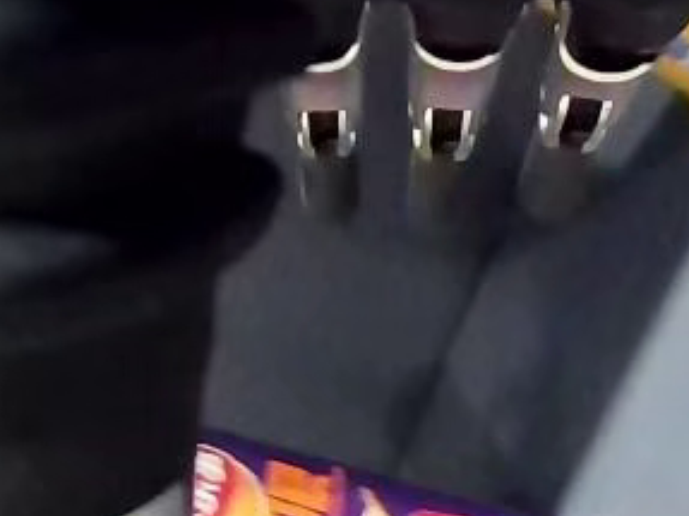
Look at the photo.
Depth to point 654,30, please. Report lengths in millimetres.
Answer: 110 mm
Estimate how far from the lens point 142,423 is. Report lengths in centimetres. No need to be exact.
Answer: 6 cm
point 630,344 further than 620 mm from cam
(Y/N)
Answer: N
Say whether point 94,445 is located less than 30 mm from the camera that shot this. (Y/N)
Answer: N
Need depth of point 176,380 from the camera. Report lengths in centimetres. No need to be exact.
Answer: 6 cm
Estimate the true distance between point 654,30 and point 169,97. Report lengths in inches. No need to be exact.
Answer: 3 in
